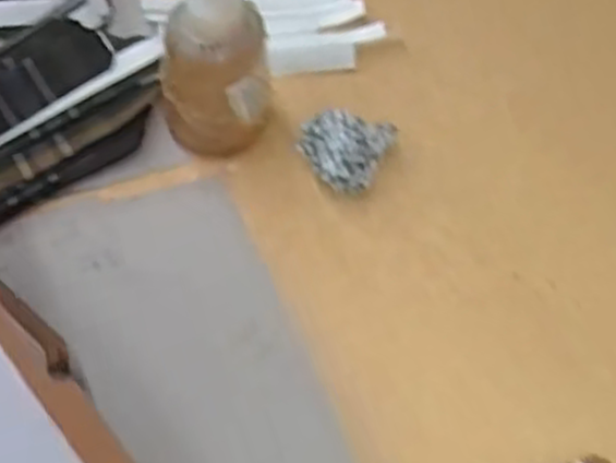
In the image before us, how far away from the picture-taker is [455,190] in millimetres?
549

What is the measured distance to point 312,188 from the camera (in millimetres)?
540

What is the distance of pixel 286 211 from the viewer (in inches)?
21.03

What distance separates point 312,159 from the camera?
533 mm

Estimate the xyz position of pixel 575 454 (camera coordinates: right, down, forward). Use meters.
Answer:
(0.147, 0.123, 0.477)

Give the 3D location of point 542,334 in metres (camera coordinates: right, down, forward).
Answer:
(0.138, 0.061, 0.510)

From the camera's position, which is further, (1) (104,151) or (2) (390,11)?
(2) (390,11)

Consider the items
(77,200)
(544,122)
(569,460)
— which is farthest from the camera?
(544,122)

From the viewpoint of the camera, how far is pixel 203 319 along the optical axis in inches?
19.75

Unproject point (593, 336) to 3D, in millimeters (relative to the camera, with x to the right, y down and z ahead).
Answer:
(169, 62, 513)

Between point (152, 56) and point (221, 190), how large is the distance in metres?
0.10

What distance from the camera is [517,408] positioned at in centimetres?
48.9

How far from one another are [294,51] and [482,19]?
0.461 feet

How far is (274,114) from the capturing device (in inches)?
21.77

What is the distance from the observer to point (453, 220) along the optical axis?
1.770 feet

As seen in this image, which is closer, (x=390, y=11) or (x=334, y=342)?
(x=334, y=342)

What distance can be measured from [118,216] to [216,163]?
0.228ft

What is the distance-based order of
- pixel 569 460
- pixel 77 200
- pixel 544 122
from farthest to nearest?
pixel 544 122
pixel 77 200
pixel 569 460

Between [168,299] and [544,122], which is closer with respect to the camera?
[168,299]

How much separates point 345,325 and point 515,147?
0.17 metres

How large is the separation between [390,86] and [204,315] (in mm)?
198

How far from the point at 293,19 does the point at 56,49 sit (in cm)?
16.3

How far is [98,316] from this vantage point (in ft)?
1.65
